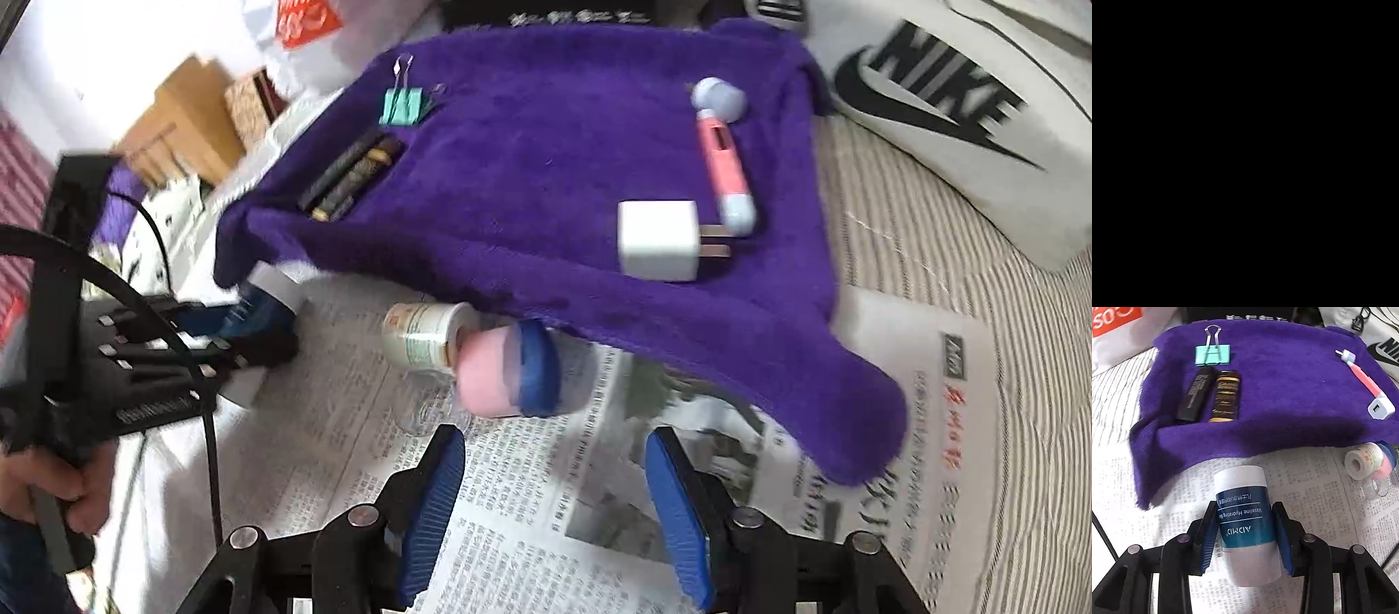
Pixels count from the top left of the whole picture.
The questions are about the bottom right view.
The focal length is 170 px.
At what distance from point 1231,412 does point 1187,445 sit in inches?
2.01

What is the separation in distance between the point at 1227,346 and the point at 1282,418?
0.136 meters

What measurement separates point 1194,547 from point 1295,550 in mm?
49

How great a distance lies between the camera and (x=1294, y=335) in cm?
21.4

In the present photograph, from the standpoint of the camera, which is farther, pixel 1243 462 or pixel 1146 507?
pixel 1243 462

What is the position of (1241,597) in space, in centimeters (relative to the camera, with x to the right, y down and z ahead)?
(-0.3, 10.4, 9.7)

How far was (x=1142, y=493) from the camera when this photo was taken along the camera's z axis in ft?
0.325

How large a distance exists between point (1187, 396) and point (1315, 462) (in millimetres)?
138

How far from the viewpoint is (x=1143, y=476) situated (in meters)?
0.097

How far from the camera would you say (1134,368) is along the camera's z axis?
7.72 inches

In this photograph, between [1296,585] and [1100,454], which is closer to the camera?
[1296,585]

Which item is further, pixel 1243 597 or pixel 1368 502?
pixel 1368 502

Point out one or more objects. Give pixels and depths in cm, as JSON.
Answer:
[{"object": "white tube", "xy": [1247, 525], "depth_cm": 9.3}]

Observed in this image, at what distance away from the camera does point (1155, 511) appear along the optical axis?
0.121m

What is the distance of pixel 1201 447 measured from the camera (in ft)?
0.401

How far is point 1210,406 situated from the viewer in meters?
0.158

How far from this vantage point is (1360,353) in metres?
0.208

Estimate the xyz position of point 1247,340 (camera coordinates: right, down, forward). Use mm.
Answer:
(3, -184, 212)
